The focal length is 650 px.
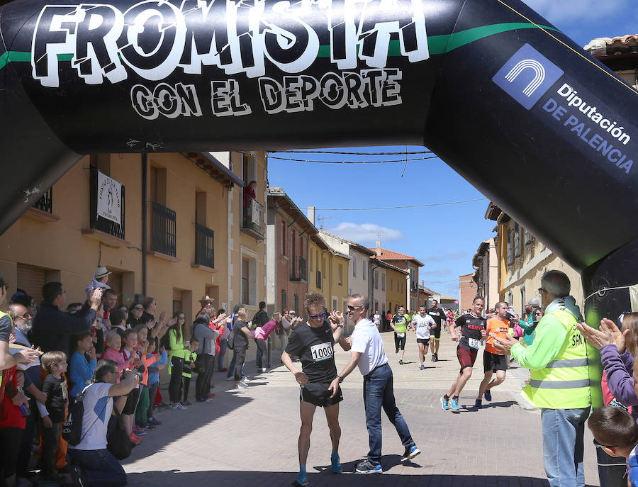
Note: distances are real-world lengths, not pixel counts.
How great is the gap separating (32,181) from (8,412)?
2.17 meters

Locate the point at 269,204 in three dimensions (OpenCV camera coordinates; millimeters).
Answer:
(-2070, -1615, 26844)

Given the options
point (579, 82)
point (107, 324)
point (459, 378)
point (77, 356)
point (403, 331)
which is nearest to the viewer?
point (579, 82)

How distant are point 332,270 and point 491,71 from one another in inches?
1610

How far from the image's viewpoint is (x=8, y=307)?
6457 mm

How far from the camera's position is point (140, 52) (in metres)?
4.02

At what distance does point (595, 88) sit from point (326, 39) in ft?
5.26

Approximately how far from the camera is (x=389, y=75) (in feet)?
12.9

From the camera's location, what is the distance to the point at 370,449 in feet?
21.7

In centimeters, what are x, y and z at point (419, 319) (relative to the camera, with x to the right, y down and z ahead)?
(277, 209, 1789)

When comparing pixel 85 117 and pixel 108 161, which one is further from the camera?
pixel 108 161

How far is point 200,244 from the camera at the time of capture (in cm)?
1628

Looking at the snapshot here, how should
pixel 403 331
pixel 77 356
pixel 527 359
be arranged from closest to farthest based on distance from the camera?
1. pixel 527 359
2. pixel 77 356
3. pixel 403 331

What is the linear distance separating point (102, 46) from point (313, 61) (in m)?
1.32

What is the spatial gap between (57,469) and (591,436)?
6.24m

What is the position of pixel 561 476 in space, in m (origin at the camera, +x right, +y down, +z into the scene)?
(1.66, 1.60, 4.45)

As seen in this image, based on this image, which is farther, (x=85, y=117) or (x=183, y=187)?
(x=183, y=187)

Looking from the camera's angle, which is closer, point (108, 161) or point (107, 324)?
point (107, 324)

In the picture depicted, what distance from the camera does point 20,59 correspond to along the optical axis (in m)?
4.09

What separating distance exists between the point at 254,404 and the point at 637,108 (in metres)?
8.78

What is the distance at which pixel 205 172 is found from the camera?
16719mm

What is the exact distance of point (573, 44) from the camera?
3947 millimetres

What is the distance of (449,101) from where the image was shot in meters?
4.00
